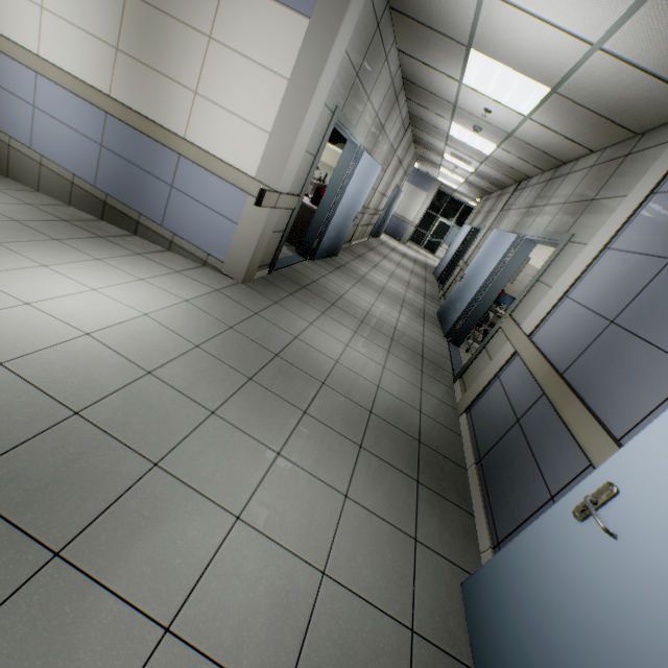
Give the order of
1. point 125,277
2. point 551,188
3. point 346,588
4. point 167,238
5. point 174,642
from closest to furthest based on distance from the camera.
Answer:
point 174,642 < point 346,588 < point 125,277 < point 167,238 < point 551,188

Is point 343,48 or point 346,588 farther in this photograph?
point 343,48

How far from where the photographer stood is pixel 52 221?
3.67 meters

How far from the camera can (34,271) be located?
2670mm

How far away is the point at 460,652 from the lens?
5.35ft

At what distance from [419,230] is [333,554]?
20369 millimetres

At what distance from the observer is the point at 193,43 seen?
3.35m

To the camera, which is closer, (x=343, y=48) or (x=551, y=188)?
(x=343, y=48)

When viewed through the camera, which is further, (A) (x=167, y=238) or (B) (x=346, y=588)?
(A) (x=167, y=238)

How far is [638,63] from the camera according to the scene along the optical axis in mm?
2547

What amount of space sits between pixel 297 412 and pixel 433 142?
882cm

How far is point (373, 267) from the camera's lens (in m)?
8.55

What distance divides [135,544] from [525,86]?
5229 millimetres

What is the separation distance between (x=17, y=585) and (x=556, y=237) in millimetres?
5078

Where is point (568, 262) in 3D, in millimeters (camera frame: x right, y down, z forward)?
(2380, -726, 3393)

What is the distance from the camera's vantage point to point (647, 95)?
2830 mm

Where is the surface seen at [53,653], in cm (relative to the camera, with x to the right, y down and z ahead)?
(-88, 101, 105)

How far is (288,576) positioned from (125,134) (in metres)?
4.66

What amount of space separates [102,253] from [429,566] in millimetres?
3933

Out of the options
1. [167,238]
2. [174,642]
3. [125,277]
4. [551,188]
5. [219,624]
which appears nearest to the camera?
[174,642]

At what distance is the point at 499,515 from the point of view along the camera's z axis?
2.28m

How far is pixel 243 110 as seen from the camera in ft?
11.3

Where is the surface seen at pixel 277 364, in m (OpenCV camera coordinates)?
(-0.50, 0.27, 2.95)
